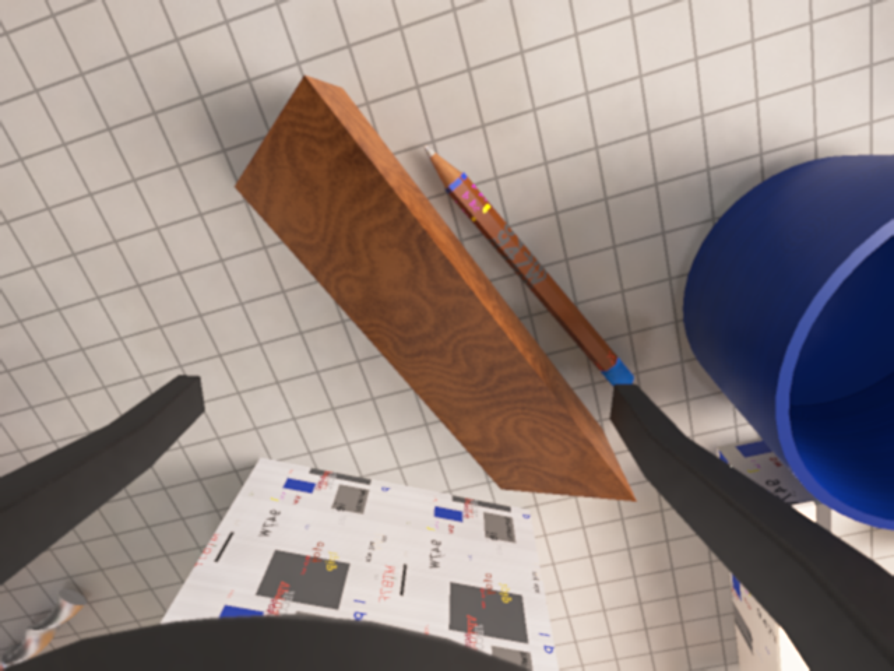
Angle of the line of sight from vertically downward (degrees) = 22
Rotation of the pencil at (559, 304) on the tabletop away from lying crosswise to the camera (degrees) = 48
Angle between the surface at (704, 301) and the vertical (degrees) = 3
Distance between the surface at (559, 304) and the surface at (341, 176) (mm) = 73
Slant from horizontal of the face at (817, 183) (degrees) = 87
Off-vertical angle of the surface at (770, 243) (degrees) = 3
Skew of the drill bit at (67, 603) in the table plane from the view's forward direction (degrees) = 40
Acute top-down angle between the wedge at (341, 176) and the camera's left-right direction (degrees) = 52
